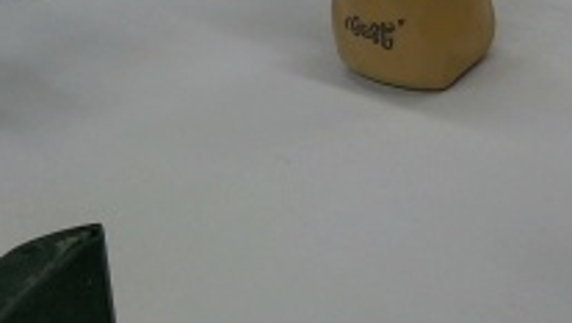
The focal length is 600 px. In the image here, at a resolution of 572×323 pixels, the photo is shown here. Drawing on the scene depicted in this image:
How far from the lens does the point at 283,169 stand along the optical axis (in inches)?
10.87

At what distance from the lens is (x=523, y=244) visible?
7.97 inches

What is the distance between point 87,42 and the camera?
0.465 metres

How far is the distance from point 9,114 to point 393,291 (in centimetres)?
29.2

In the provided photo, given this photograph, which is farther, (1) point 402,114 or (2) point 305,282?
(1) point 402,114

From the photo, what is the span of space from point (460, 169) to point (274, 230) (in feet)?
0.264

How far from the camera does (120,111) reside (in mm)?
361

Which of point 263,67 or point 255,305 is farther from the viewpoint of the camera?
point 263,67

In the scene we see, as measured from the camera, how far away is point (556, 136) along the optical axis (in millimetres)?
245

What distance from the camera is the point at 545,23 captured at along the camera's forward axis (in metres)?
0.330

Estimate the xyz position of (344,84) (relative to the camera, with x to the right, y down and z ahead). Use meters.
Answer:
(0.032, -0.041, 0.326)

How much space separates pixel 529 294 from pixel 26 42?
440mm

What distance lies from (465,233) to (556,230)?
3.2 cm

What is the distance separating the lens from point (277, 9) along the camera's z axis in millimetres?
435

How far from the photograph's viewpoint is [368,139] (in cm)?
27.9

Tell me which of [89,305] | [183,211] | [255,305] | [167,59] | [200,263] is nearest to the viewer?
[89,305]

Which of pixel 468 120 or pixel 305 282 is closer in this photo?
pixel 305 282

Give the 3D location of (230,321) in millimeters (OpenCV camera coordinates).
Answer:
(-19, 56, 209)

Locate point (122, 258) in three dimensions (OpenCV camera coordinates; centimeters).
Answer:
(-6.6, 4.0, 25.3)

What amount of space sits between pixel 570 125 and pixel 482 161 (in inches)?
1.74

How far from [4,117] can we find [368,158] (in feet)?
0.807

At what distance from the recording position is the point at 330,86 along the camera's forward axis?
0.327 metres

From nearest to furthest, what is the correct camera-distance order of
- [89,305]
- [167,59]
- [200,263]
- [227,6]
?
[89,305] → [200,263] → [167,59] → [227,6]
